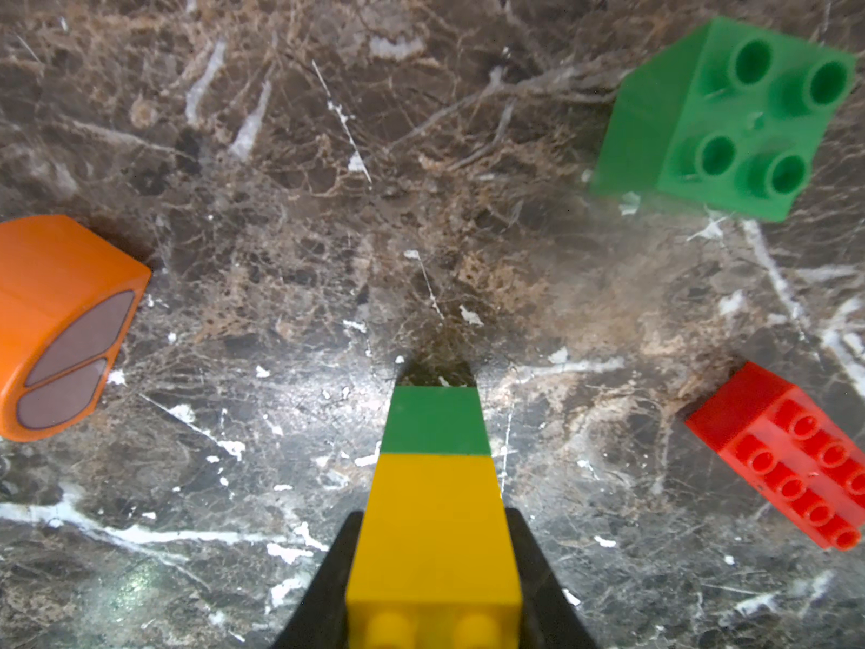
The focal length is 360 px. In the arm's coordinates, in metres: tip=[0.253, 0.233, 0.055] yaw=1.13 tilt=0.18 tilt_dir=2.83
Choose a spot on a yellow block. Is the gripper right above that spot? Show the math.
Yellow block: pixel (433, 593)
Going straight down, the gripper lands at: (439, 424)
Gap right in the picture ≈ 0.001 m
Gap up in the picture ≈ 0.014 m (as if seen from straight overhead; perspective puts the point's pixel below the landing spot)
Picture right, in the arm's axes = (cos(yaw), sin(yaw)) = (cos(1.13), sin(1.13)) = (0.427, 0.904)
Picture up, in the arm's axes = (-sin(yaw), cos(yaw)) = (-0.904, 0.427)
Move = gap right × picture right + gap up × picture up = 0.001 × (0.427, 0.904) + 0.014 × (-0.904, 0.427) = (-0.012, 0.007) m
Target = tip + move = (0.253, 0.233) + (-0.012, 0.007) = (0.241, 0.240) m
Length of the move = √((-0.012)² + 0.007²) = 0.014 m
Lined up (within 0.02 m)? 0.014 < 0.02, so yes
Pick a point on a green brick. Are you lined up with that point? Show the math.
Green brick: pixel (722, 111)
Going straight down, the gripper lands at: (439, 424)
Gap right in the picture ≈ 0.060 m
Gap up in the picture ≈ 0.093 m
Picture right, in the arm's axes = (cos(yaw), sin(yaw)) = (cos(1.13), sin(1.13)) = (0.427, 0.904)
Picture up, in the arm's axes = (-sin(yaw), cos(yaw)) = (-0.904, 0.427)
Move = gap right × picture right + gap up × picture up = 0.060 × (0.427, 0.904) + 0.093 × (-0.904, 0.427) = (-0.058, 0.094) m
Target = tip + move = (0.253, 0.233) + (-0.058, 0.094) = (0.195, 0.327) m
Length of the move = √((-0.058)² + 0.094²) = 0.110 m
Lined up (within 0.02 m)? 0.110 ≥ 0.02, so no
